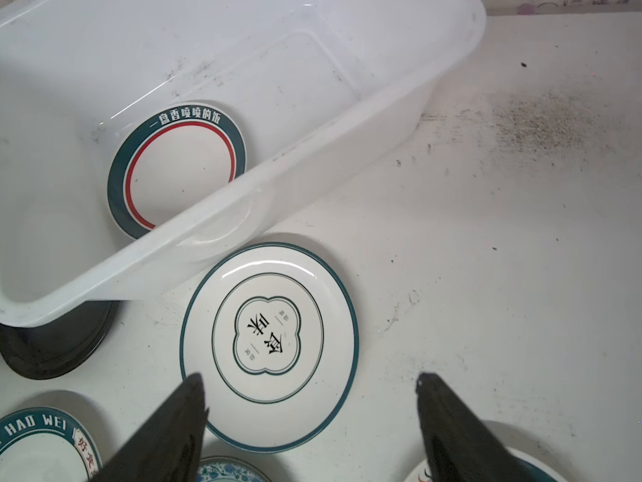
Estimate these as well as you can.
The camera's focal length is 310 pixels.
Determine the axial distance between the fingertips and the teal-rimmed plate at pixel 34,450. (in cm)

12.1

What lateral offset separates the black plate at pixel 47,351 from the gripper's fingertips? (in cm) Positive means right.

-28.4

Say how far the tool tip is from the cream plate at pixel 270,326. (in cm)

24.1

How much more forward travel do the fingers need to be level with the teal-and-red-rimmed plate at pixel 181,155? (in cm)

32.2

I need to center on the teal-rimmed plate at pixel 34,450. Shift left or right?

left

How far in the gripper's pointing direction does the black plate at pixel 47,351 lie beyond the fingertips? (in cm)

17.9

Do I correct left or right to get aligned with the teal-and-red-rimmed plate at pixel 181,155?

left

